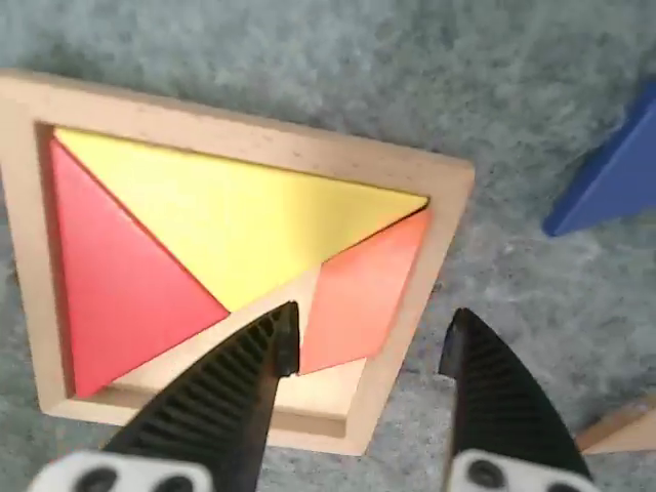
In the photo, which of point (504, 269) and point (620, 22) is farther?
point (504, 269)

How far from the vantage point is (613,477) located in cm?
20.4

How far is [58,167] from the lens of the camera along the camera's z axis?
4.86 inches

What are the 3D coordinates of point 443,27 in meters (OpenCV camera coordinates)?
(0.029, -0.051, 0.111)

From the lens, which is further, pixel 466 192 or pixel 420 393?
pixel 420 393

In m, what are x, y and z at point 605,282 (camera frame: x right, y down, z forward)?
(0.090, 0.013, 0.148)

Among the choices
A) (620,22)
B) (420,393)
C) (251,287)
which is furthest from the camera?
(420,393)

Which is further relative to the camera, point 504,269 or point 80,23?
point 504,269

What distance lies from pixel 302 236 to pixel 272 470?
0.436 feet

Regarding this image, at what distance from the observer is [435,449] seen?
0.649 feet

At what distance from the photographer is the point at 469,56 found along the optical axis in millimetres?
115

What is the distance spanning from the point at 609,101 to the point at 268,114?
8.8 centimetres

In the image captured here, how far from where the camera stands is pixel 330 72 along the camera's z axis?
11.8 cm

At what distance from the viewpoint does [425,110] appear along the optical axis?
122 millimetres

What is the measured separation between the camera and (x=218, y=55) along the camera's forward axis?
0.117 metres

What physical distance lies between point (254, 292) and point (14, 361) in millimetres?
109

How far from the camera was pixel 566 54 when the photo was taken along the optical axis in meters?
0.113

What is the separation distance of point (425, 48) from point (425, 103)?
1.3 centimetres

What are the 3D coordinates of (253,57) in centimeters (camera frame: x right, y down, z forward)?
(-1.7, -4.6, 11.7)

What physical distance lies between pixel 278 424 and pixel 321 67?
129 mm

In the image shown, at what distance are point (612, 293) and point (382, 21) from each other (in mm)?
112

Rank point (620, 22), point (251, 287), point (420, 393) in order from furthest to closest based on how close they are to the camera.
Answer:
point (420, 393)
point (251, 287)
point (620, 22)

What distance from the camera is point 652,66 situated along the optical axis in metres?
0.114
